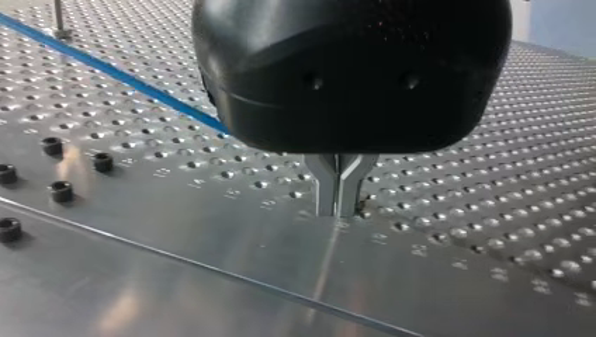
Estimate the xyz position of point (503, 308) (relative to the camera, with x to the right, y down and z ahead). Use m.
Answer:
(0.089, 0.058, 0.189)

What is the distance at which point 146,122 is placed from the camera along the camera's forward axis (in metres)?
0.270

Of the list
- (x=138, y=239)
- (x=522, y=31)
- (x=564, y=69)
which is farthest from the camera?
(x=522, y=31)

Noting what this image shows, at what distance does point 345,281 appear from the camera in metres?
0.185

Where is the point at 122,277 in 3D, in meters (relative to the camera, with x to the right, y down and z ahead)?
(-0.069, 0.038, 0.165)

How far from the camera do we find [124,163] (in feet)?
0.749

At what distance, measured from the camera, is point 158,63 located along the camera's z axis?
14.06 inches

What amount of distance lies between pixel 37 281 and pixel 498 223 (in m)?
0.228

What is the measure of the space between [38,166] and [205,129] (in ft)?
0.316

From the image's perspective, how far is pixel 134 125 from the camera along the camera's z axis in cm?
26.3

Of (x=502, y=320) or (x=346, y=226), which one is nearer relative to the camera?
(x=502, y=320)

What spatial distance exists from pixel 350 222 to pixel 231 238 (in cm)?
6.4

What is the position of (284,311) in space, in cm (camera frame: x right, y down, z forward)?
(-0.7, 5.2, 16.6)

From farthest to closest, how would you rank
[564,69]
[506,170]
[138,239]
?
[564,69], [506,170], [138,239]

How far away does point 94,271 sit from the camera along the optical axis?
0.541 ft

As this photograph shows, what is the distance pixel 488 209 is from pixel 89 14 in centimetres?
41.5

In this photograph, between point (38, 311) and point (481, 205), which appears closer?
point (38, 311)

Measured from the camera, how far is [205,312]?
0.159 m

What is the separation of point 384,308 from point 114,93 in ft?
0.758

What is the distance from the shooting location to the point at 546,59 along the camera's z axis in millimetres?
658

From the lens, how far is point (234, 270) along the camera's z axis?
17.8cm

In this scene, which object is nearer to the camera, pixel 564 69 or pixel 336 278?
pixel 336 278

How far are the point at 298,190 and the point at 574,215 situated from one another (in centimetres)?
17.7
